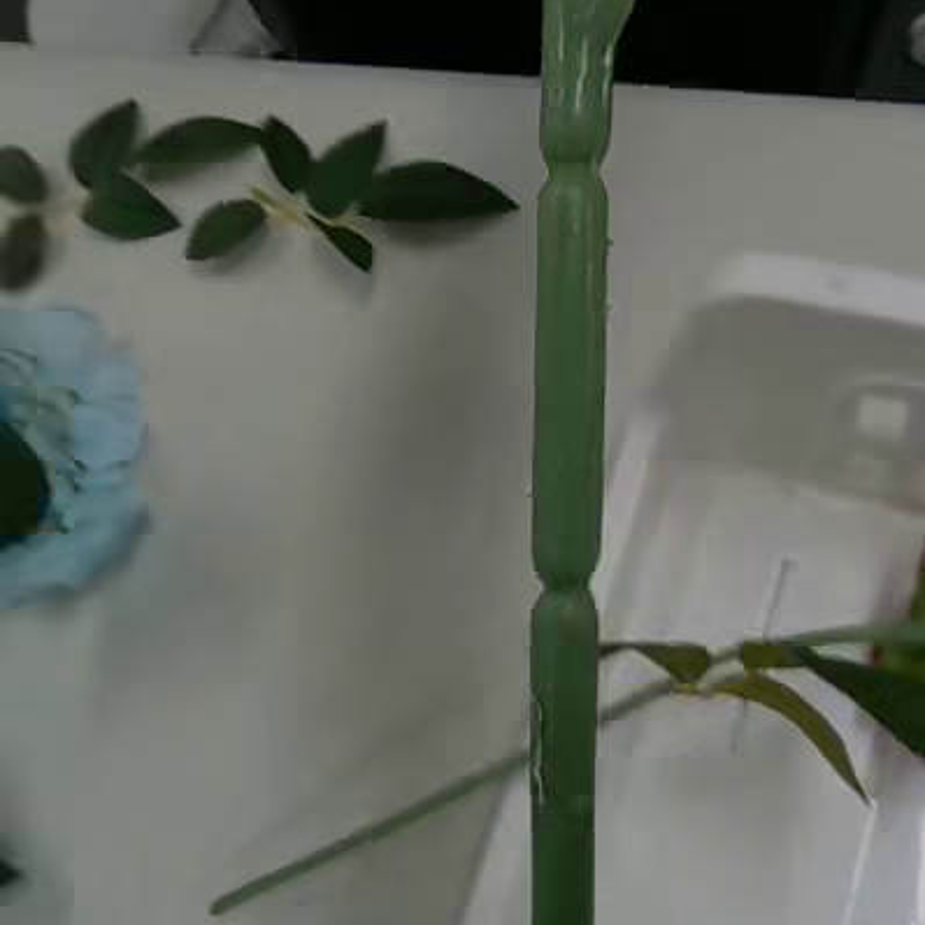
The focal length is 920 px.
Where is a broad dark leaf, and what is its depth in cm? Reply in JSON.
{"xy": [407, 191], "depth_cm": 43.2}
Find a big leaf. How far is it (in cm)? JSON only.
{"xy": [347, 170], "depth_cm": 45.0}
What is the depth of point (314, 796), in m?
0.36
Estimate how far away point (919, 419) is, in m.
0.29
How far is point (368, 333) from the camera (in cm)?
42.6
